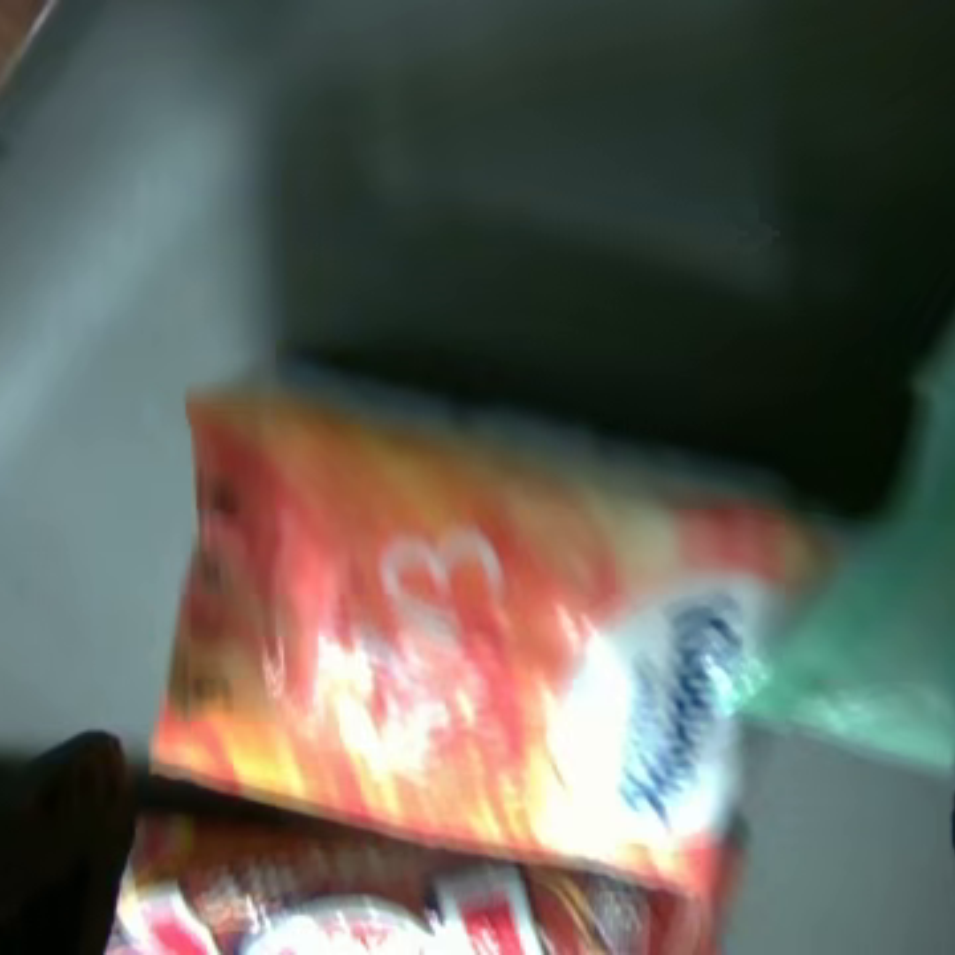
width of the glossy orange wrapper at <481, 619> in scene - 6.4 centimeters
